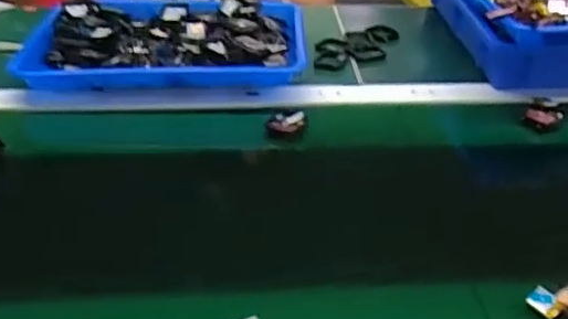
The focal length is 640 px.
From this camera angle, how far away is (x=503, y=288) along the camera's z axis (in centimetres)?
46.8

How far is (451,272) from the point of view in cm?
150.3

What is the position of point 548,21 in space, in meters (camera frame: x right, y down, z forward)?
(0.283, -0.147, 0.678)

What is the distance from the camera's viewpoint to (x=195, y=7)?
0.876 metres

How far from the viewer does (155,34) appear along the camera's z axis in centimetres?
82.2

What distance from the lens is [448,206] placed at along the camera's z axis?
1411 millimetres

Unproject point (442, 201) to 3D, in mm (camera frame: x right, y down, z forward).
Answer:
(355, 94, 1404)

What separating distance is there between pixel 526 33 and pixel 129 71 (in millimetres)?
436

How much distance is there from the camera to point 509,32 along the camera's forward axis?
2.303ft

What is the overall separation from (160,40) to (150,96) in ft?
0.354

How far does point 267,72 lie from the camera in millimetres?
728

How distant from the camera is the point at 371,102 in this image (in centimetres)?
75.7

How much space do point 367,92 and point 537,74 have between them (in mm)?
193

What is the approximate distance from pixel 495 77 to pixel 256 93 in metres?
0.284

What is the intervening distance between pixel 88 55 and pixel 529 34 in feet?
1.608

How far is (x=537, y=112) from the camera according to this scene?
2.265ft

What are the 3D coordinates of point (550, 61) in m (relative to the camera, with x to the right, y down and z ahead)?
(0.296, -0.108, 0.700)

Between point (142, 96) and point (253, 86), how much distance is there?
127mm
